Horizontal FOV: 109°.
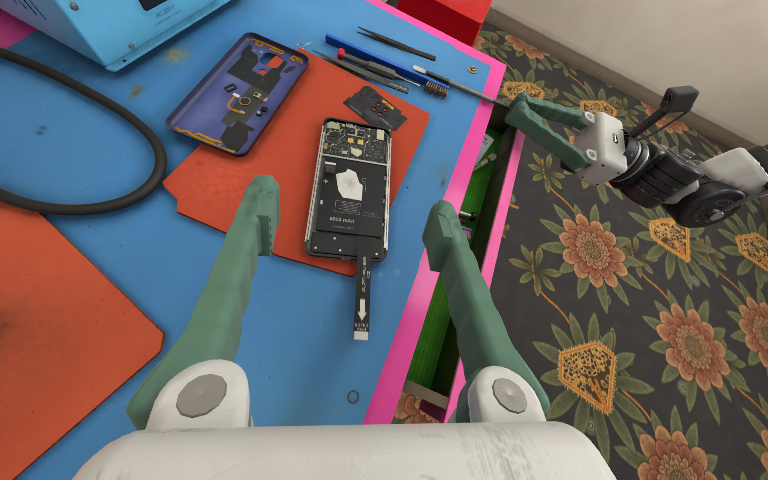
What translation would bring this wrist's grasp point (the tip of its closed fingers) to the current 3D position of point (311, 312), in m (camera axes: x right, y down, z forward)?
(-0.046, 0.080, 0.063)

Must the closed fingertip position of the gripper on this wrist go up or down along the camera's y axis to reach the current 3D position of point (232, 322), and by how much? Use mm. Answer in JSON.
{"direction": "down", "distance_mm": 43}

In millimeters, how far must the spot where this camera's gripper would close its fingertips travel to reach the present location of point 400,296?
116

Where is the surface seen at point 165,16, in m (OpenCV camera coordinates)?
(-0.233, -0.238, 0.292)

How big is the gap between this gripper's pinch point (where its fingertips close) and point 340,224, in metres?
0.088

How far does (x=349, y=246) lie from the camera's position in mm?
255

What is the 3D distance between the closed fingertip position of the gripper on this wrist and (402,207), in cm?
12.8

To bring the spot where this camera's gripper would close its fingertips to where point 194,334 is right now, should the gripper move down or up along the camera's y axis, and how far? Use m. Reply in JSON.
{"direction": "down", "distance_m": 0.043}

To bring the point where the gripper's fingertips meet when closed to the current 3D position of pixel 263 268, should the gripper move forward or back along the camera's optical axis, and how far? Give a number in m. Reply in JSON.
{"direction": "forward", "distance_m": 0.068}

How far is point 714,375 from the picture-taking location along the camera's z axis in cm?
122.2

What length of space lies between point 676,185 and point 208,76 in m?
0.622

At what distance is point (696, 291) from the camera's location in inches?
54.43

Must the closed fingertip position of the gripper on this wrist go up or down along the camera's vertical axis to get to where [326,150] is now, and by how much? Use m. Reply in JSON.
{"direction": "up", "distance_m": 0.077}

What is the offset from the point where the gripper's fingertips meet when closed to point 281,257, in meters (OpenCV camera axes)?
(-0.076, 0.033, 0.073)

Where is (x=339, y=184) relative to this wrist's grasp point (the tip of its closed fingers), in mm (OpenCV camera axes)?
(-27, -38, 100)

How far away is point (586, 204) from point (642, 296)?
50.1 centimetres

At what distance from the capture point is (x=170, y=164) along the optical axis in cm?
25.9

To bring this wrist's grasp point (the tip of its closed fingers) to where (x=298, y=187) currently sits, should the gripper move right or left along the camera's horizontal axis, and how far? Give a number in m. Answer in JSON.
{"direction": "left", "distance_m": 0.068}

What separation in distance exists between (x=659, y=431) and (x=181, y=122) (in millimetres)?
1736

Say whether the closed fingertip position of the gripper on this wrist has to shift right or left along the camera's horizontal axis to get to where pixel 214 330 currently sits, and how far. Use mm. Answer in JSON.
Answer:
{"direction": "left", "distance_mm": 30}
